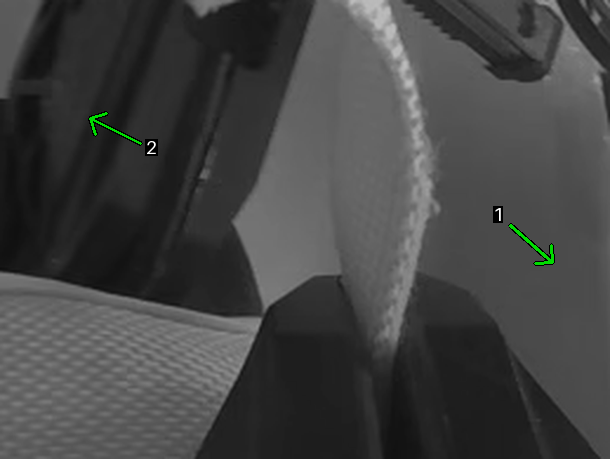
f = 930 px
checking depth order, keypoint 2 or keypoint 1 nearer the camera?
Keypoint 2 is closest.
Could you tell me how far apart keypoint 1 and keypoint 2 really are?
Straight line: 16.5 cm.
